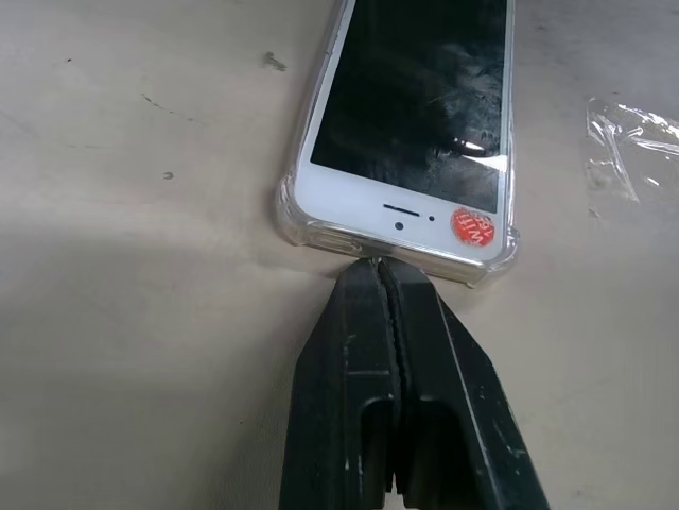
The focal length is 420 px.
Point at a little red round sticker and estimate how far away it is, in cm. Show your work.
Location: (473, 227)
Endpoints: (451, 220), (493, 237)
Size in the image = √((493 - 451)² + (237 - 220)²) = 45 px
True size ≈ 1.2 cm
Depth = focal length × true size / size in the image = 420 × 1.2 / 45 = 11.2 cm
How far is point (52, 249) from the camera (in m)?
0.085
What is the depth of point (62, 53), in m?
0.108
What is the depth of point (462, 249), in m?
0.101
